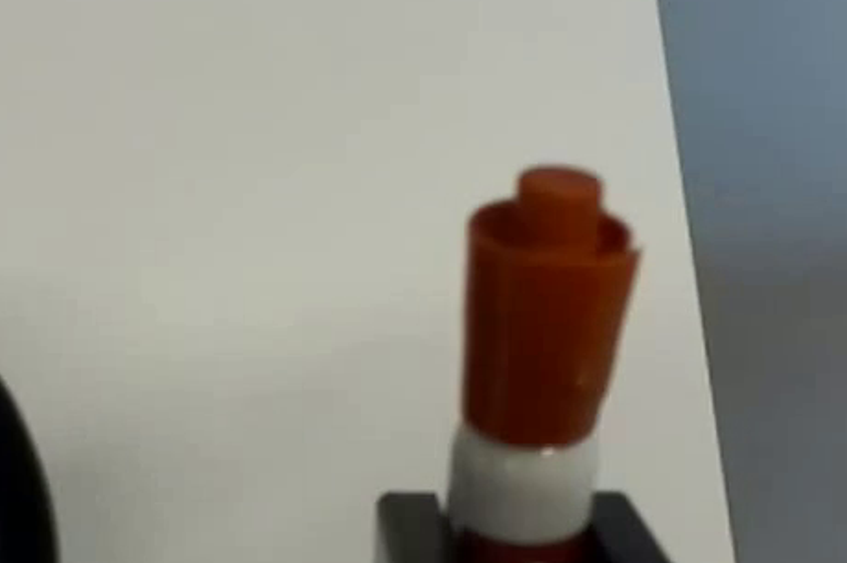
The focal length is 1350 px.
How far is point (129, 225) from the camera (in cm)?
30.9
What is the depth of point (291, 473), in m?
0.339
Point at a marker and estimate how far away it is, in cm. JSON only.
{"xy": [549, 278], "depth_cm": 14.1}
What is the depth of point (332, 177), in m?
0.341
